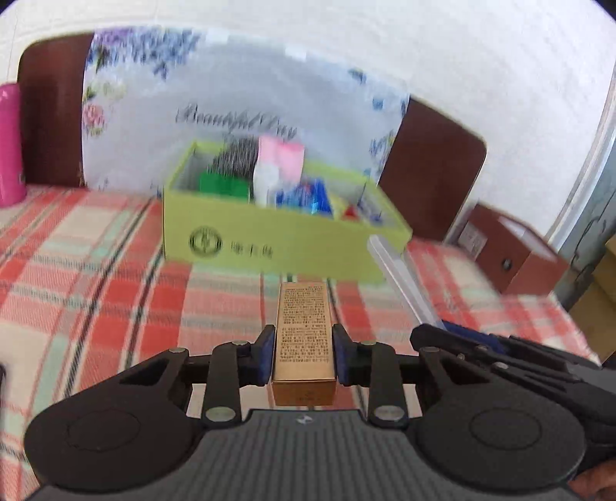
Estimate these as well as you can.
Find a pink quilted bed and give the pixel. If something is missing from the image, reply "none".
none
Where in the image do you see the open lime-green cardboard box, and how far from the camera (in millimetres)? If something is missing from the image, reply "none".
277,239, 300 mm
